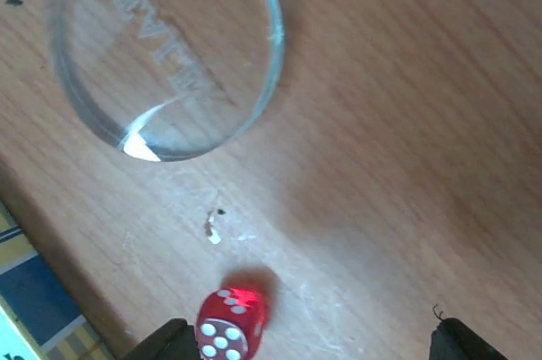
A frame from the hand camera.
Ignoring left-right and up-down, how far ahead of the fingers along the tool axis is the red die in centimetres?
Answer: 1.9
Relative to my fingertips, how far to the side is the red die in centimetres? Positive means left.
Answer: 2.2
